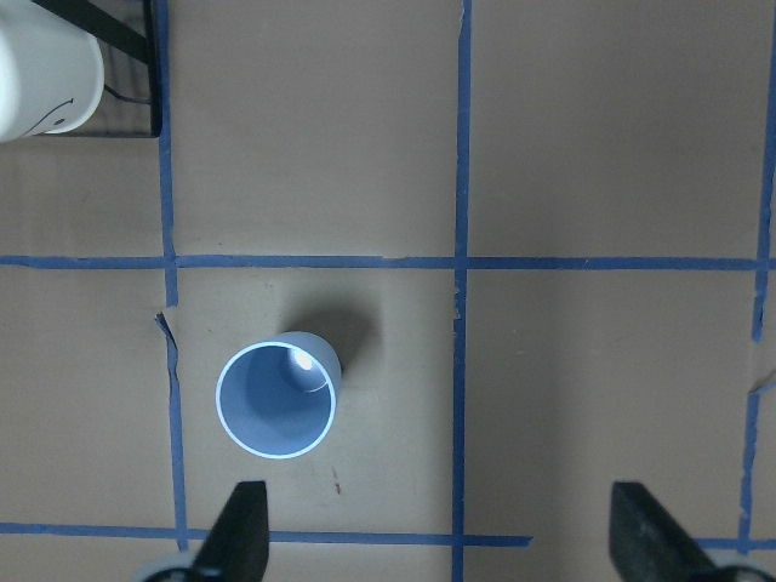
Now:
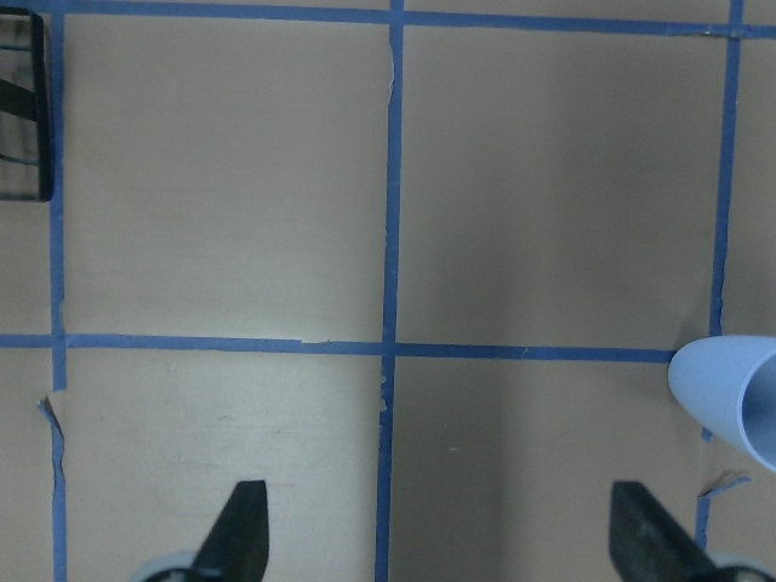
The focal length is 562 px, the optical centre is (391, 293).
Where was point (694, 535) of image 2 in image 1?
[742, 428]
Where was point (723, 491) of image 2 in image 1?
[771, 387]
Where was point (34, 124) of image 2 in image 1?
[145, 66]
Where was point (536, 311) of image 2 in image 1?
[596, 224]
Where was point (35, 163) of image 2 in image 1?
[147, 102]
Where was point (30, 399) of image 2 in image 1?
[148, 314]
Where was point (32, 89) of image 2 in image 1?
[143, 34]
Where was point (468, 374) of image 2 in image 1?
[534, 284]
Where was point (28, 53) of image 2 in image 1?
[140, 3]
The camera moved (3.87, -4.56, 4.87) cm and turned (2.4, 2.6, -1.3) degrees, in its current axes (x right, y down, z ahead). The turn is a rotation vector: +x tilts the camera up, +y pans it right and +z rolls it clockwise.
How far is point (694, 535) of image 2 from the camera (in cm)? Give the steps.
In image 1: (742, 428)
Lens distortion: small
Without the rotation = (742, 428) rotated by (-2.4, -2.6, 1.3) degrees = (708, 457)
Parallax in y = 457 − 535 = -78 px
Pixels from centre = 457 − 293 = 164 px
Depth = (focal length × move down − pixels from centre × move ahead) / parallax = (562 × (-4.56) − 164 × 4.87) / (-78) = (-2562.72 − 798.68) / (-78) = -3361.4 / (-78) = 43.1 cm
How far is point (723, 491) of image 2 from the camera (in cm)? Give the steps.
In image 1: (771, 387)
Lens distortion: small
Without the rotation = (771, 387) rotated by (-2.4, -2.6, 1.3) degrees = (735, 416)
Parallax in y = 416 − 491 = -75 px
Pixels from centre = 416 − 293 = 123 px
Depth = (focal length × move down − pixels from centre × move ahead) / parallax = (562 × (-4.56) − 123 × 4.87) / (-75) = (-2562.72 − 599.01) / (-75) = -3161.73 / (-75) = 42.2 cm
